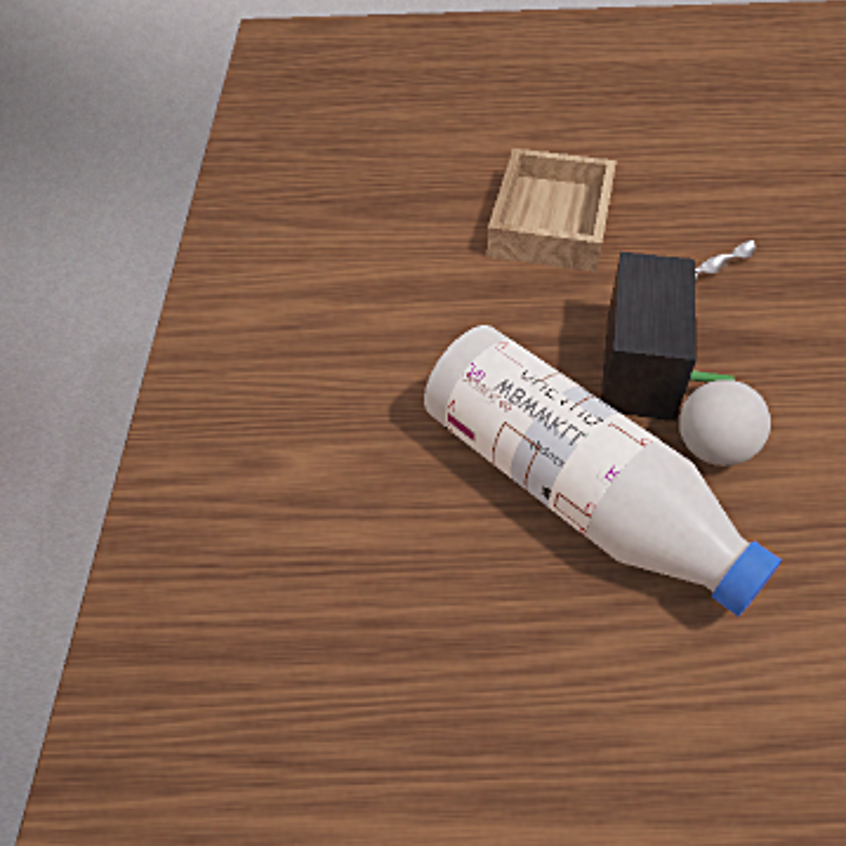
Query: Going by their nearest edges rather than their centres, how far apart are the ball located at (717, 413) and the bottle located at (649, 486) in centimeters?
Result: About 2.2 cm
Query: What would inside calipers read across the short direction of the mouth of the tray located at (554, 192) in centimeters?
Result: About 5.9 cm
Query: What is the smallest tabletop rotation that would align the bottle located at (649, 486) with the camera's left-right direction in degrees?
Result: About 46°
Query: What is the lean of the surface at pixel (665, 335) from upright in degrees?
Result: About 90°
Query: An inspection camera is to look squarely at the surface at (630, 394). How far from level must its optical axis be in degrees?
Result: About 0°
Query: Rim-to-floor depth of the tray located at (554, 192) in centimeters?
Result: About 1.7 cm
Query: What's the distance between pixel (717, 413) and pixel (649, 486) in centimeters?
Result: About 6.9 cm
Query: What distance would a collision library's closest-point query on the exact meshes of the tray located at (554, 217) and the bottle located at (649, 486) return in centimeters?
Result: About 10.1 cm
